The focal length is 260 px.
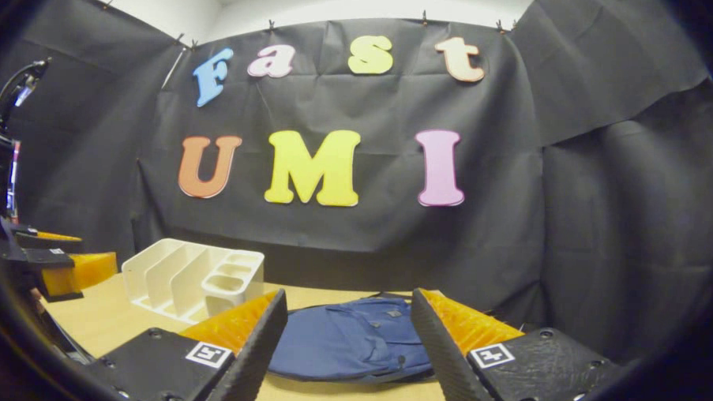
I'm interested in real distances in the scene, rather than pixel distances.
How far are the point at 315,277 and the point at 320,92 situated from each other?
2.697ft

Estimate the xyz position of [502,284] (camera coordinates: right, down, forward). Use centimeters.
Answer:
(53.7, 34.5, 79.3)

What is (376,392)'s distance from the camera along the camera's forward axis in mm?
345

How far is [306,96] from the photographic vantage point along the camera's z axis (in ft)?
3.196

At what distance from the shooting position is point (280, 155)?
37.22 inches

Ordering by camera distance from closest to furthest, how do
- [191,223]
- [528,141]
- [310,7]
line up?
[528,141] < [191,223] < [310,7]

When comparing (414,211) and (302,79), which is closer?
(414,211)

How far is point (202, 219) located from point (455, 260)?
1.009 m

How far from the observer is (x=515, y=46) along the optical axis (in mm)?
818

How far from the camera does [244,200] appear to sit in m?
0.938

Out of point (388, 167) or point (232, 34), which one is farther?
point (232, 34)

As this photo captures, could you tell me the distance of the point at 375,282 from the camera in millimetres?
885

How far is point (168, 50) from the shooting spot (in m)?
1.008

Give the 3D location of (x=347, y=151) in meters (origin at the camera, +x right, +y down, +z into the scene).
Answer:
(-0.030, -0.200, 0.920)

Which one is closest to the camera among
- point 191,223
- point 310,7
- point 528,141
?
point 528,141

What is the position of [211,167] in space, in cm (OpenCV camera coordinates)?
(-61.5, -16.0, 97.3)

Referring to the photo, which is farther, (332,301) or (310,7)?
(310,7)

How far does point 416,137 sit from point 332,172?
1.087 feet

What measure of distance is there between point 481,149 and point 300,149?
2.184 feet

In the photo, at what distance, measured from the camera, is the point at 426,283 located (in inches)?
34.65

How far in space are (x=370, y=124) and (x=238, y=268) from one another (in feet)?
2.343

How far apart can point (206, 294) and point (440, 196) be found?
0.748 meters

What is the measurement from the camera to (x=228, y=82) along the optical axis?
1.040m
